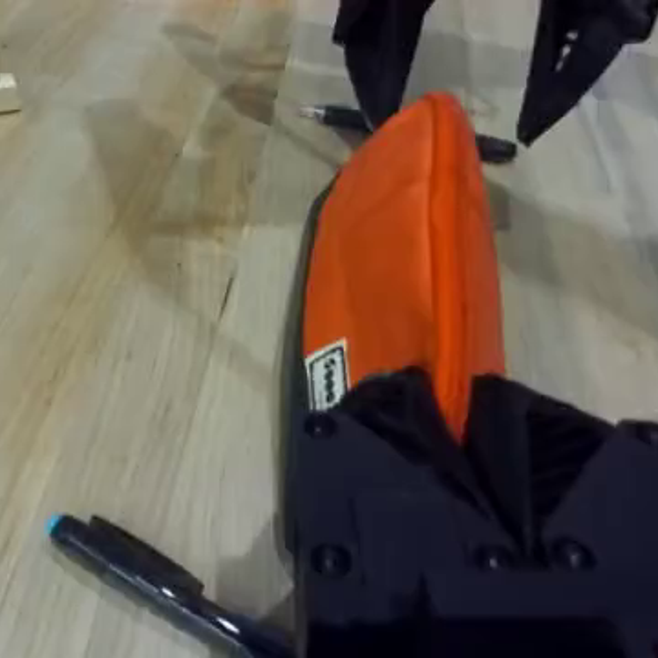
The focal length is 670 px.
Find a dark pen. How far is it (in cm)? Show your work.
Position in the image: (112, 554)
Edges: (157, 611), (183, 569)
Size in pixels = √((183 − 157)² + (611 − 569)²) = 49 px
Physical size ≈ 1.6 cm
Distance = focal length × physical size ÷ size in pixels = 670 × 1.6 ÷ 49 = 21.9 cm
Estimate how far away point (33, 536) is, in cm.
23.3
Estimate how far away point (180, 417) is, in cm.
27.3
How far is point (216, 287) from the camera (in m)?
0.32
